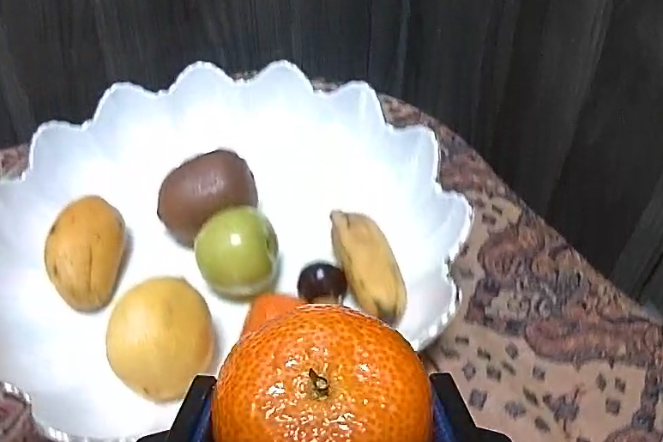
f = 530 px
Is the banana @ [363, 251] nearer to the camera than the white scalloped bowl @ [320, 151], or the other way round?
the banana
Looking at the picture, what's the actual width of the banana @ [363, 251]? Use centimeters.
2.7 centimeters
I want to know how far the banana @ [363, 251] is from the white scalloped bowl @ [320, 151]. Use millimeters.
102 millimeters
